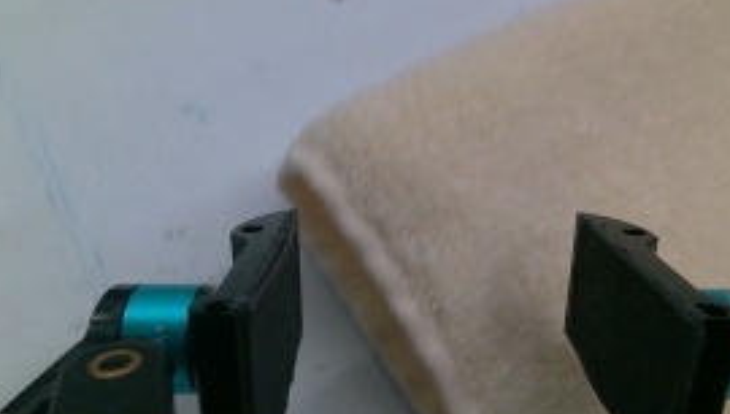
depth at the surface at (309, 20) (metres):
0.169
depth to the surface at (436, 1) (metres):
0.176
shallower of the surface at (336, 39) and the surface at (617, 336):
surface at (617, 336)
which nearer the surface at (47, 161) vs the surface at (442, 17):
surface at (47, 161)
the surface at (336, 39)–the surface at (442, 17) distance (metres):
0.032
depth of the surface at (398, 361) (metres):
0.115
